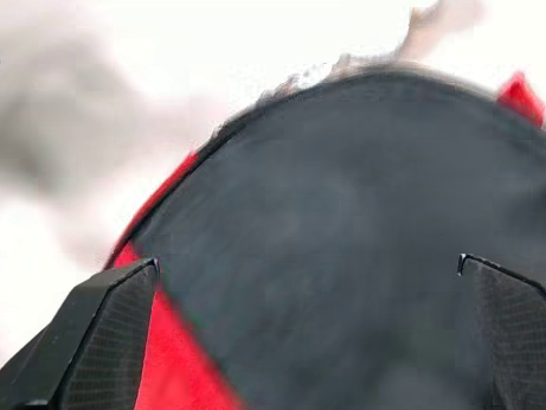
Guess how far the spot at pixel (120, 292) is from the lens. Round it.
around 0.08 m
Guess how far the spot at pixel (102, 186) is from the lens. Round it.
around 0.27 m
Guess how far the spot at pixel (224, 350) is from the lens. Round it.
around 0.17 m
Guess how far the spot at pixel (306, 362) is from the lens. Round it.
around 0.16 m
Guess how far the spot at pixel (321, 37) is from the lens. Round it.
around 0.28 m
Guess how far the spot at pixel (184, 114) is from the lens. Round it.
around 0.28 m
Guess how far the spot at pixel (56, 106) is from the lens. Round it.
around 0.32 m
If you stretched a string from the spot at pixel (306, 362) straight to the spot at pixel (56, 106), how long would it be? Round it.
around 0.26 m
